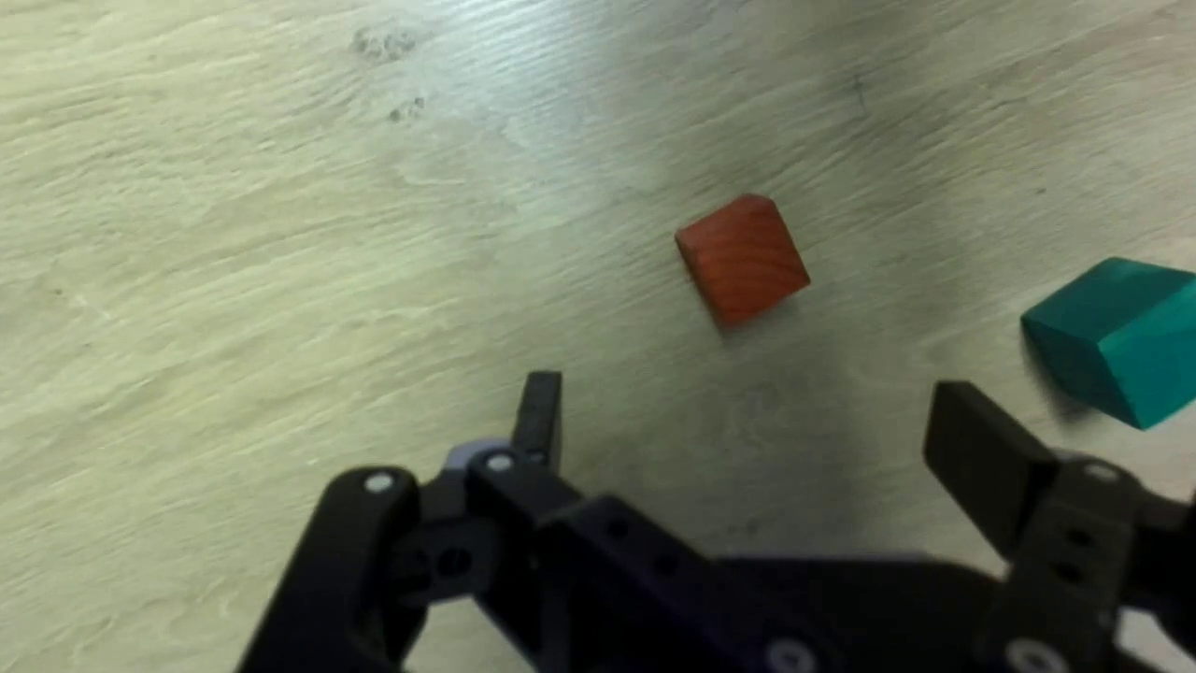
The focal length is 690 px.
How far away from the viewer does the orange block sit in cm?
27.7
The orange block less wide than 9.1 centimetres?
yes
